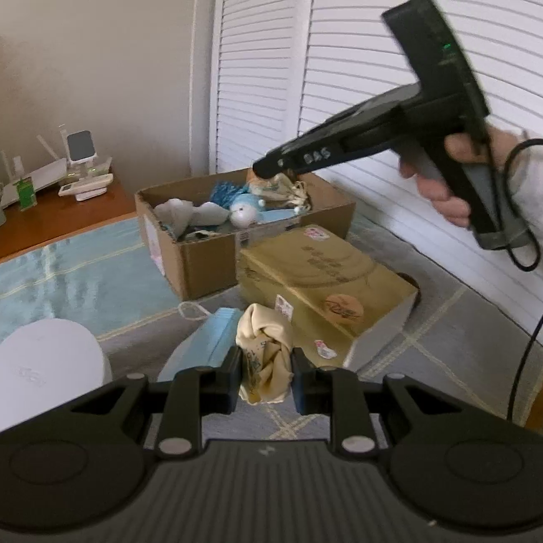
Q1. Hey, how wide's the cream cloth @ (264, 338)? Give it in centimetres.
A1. Maybe 2.2cm.

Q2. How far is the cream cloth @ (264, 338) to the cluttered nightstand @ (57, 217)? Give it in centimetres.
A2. Straight line: 60.7cm.

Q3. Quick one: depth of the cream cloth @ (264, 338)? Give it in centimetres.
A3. The depth is 14.9cm.

